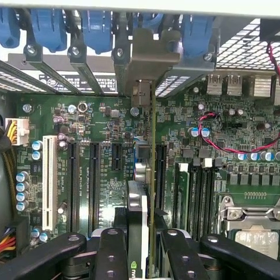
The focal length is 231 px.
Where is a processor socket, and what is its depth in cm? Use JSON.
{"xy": [254, 228], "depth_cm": 22.0}
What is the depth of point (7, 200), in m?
0.215
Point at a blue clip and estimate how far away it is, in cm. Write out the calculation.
Pixel: (50, 26)
Opposite edges: (33, 32), (64, 26)
Apparent size = √((64 - 33)² + (32 - 26)²) = 32 px
Actual size ≈ 1.3 cm
Depth = focal length · actual size / apparent size = 231 · 1.3 / 32 = 9.4 cm
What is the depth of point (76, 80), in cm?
15.8
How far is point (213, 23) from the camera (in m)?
0.098
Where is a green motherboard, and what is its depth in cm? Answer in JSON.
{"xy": [106, 134], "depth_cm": 21.7}
